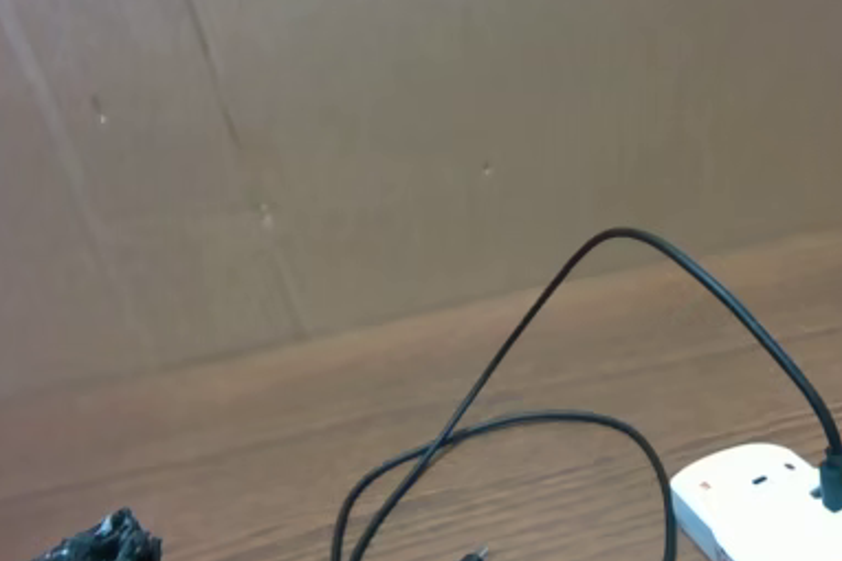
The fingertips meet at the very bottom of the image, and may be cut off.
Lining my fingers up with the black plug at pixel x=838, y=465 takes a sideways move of 11.4 centimeters to the right.
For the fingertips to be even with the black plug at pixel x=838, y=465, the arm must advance 13.5 centimeters.
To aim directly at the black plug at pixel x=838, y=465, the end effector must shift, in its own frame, down.
